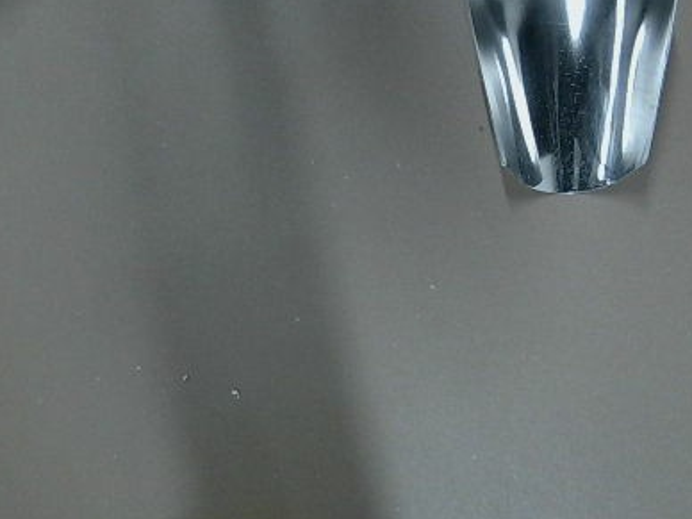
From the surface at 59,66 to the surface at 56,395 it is 17.0 centimeters.
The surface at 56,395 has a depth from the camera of 44.2 centimeters.
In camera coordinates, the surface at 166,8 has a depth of 43.0 centimeters.
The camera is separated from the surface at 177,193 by 43.1 centimeters.
